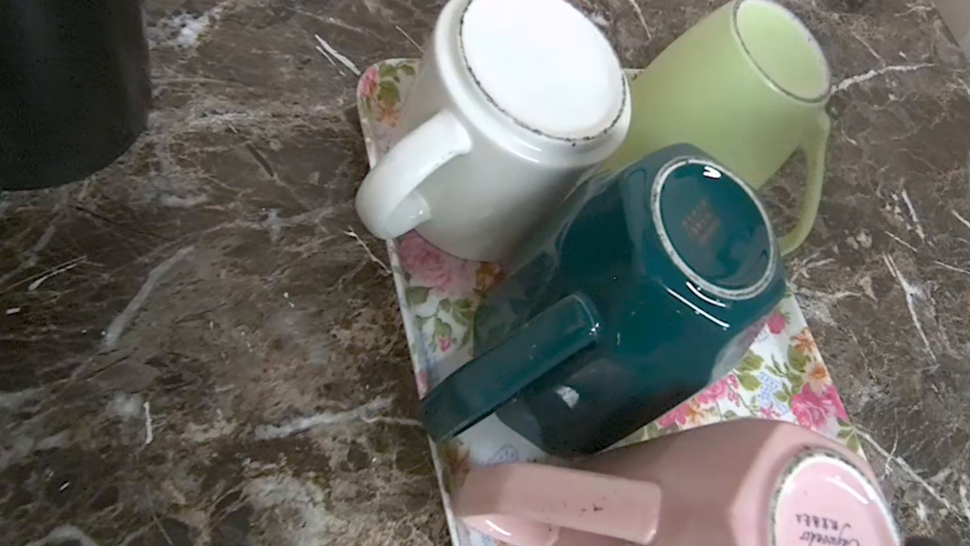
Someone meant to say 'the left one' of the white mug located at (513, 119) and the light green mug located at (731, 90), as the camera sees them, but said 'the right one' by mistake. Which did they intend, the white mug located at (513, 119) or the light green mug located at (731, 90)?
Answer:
the white mug
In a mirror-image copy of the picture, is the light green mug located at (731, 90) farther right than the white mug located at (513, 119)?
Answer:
no
